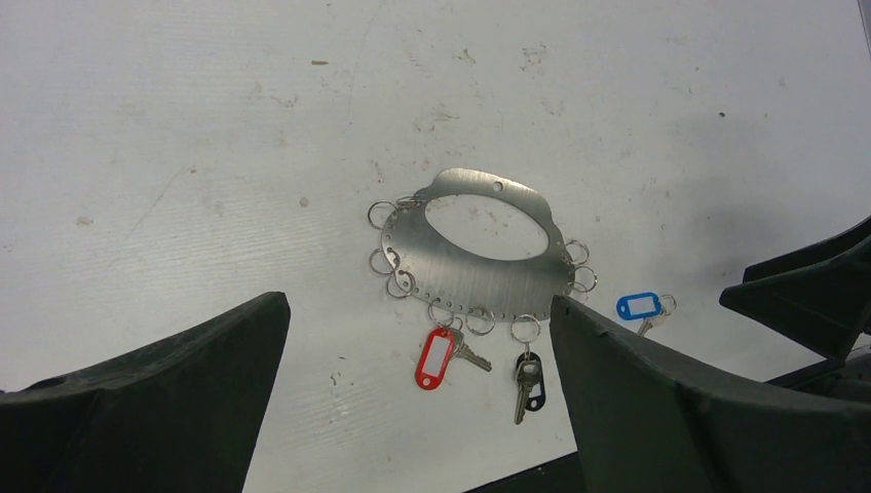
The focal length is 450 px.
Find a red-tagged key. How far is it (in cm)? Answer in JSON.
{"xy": [440, 344], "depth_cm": 34.5}
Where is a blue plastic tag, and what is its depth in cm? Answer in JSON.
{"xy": [639, 305], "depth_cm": 41.3}
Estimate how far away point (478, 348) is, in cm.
35.8
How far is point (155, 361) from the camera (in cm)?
8.7
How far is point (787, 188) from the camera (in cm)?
49.7
